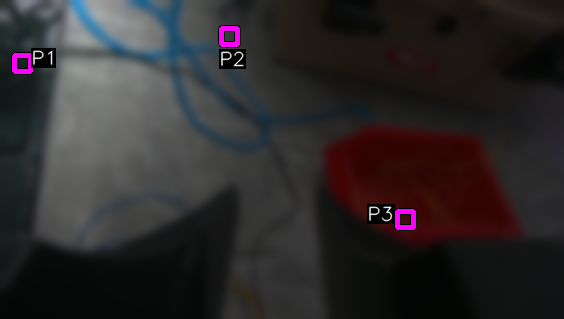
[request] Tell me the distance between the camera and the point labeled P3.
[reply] About 34.4 cm from the camera.
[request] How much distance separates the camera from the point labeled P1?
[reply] Depth: 30.7 cm.
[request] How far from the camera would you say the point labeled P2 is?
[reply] Somewhere near 44.5 cm.
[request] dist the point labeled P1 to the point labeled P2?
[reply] Approximately 25.5 cm.
